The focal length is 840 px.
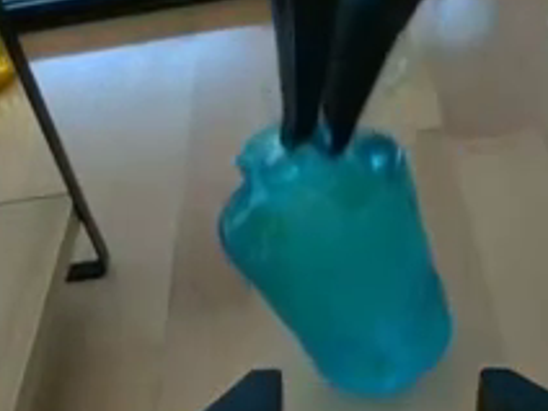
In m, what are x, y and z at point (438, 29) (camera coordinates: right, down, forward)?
(0.100, -0.106, 0.515)

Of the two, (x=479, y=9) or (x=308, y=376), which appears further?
(x=479, y=9)

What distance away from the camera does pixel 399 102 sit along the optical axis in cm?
46.3

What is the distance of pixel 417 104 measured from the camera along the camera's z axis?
458 mm

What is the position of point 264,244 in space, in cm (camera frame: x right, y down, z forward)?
(-0.3, 1.3, 26.9)

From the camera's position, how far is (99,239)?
1.278 ft

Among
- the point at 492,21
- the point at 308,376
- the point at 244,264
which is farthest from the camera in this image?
the point at 492,21

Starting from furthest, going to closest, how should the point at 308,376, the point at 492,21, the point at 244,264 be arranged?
1. the point at 492,21
2. the point at 308,376
3. the point at 244,264

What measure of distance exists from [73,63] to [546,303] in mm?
356

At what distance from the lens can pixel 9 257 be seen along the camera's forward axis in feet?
1.148

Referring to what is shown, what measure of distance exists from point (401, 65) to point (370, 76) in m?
0.229

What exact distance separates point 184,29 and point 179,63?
4.2cm

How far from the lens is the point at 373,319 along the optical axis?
11.00 inches

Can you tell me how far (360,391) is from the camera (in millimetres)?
306

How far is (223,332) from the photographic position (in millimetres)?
357

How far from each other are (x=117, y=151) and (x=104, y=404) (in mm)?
177

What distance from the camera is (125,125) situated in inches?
19.46

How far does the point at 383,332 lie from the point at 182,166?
0.660 feet

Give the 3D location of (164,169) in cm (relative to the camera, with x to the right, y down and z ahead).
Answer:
(-5.9, -1.9, 45.4)

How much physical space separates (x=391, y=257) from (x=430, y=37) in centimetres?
27.1

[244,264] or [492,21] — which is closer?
[244,264]

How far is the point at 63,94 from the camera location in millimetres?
533
